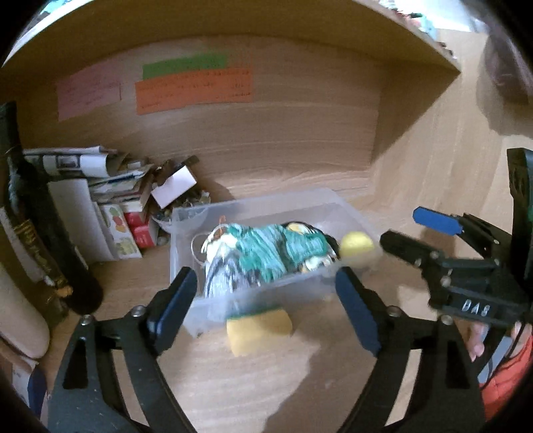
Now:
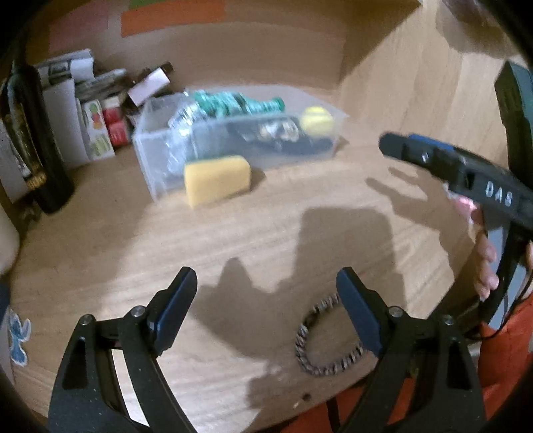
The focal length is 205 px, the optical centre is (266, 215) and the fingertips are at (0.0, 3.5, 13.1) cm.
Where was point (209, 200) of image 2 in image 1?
[252, 349]
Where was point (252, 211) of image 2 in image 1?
[292, 358]
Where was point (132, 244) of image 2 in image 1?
[179, 383]
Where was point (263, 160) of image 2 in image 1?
[302, 296]
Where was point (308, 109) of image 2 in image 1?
[347, 236]
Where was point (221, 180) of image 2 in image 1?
[263, 334]
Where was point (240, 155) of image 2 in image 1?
[282, 307]
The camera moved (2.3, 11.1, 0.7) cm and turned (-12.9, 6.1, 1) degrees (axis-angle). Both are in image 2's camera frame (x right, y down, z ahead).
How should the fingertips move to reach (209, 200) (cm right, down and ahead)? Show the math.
Same point in image 1: (252, 349)
Lens distortion: too large to triangulate
Estimated depth ~ 19.5 cm
Right of the camera = (x - centre x) * depth / focal length = (209 - 266) * 19.5 / 205 = -5.4 cm
Down from the camera = (y - centre y) * depth / focal length = (200 - 215) * 19.5 / 205 = -1.4 cm
Offset = (right, down, depth) - fingertips = (-5.4, -1.4, 19.5) - (0.0, 3.5, 13.1) = (-5.4, -4.9, 6.4) cm
Between the fingers? no
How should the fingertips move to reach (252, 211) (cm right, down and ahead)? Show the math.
Same point in image 1: (292, 358)
Lens distortion: too large to triangulate
Estimated depth ~ 20.0 cm
Right of the camera = (x - centre x) * depth / focal length = (252 - 266) * 20.0 / 205 = -1.4 cm
Down from the camera = (y - centre y) * depth / focal length = (211 - 215) * 20.0 / 205 = -0.4 cm
Offset = (right, down, depth) - fingertips = (-1.4, -0.4, 20.0) - (0.0, 3.5, 13.1) = (-1.4, -3.9, 6.9) cm
Between the fingers? no
